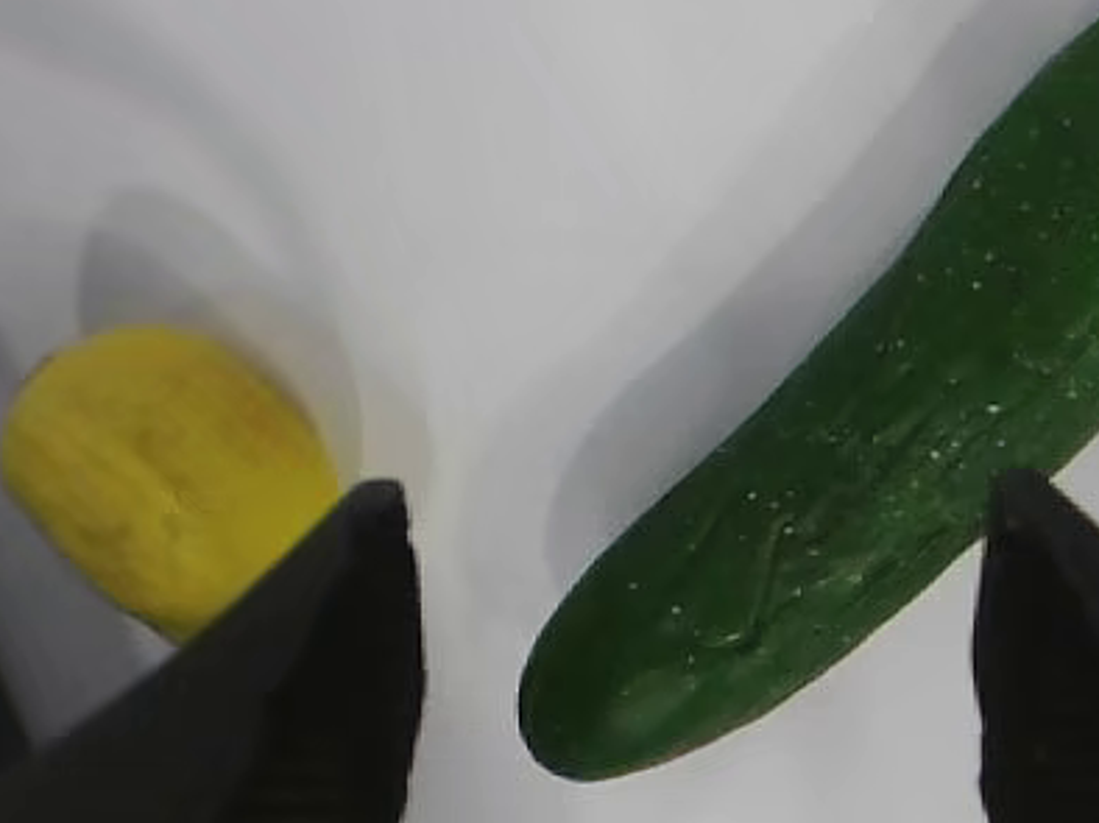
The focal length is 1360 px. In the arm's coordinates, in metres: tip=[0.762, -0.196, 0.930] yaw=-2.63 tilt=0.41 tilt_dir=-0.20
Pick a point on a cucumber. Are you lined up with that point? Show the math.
Cucumber: at (974, 366)
Spot straight below the gripper: (882, 341)
Gap right in the picture ≈ 0.016 m
Gap up in the picture ≈ -0.003 m
Picture right, in the arm's axes = (cos(yaw), sin(yaw)) = (cos(-2.63), sin(-2.63)) = (-0.872, -0.490)
Picture up, in the arm's axes = (-sin(yaw), cos(yaw)) = (0.490, -0.872)
Move = gap right × picture right + gap up × picture up = 0.016 × (-0.872, -0.490) + (-0.003) × (0.490, -0.872) = (-0.015, -0.005) m
New position = tip + move = (0.762, -0.196) + (-0.015, -0.005) = (0.747, -0.201) m
Distance to move = √((-0.015)² + (-0.005)²) = 0.016 m
Lined up (within 0.02 m)? 0.016 < 0.02, so yes
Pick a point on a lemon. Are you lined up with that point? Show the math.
Lemon: at (168, 475)
Spot straight below the gripper: (882, 341)
Gap right in the picture ≈ -0.135 m
Gap up in the picture ≈ -0.033 m
Picture right, in the arm's axes = (cos(yaw), sin(yaw)) = (cos(-2.63), sin(-2.63)) = (-0.872, -0.490)
Picture up, in the arm's axes = (-sin(yaw), cos(yaw)) = (0.490, -0.872)
Move = gap right × picture right + gap up × picture up = -0.135 × (-0.872, -0.490) + (-0.033) × (0.490, -0.872) = (0.102, 0.095) m
New position = tip + move = (0.762, -0.196) + (0.102, 0.095) = (0.864, -0.101) m
Distance to move = √(0.102² + 0.095²) = 0.139 m
Lined up (within 0.02 m)? 0.139 ≥ 0.02, so no
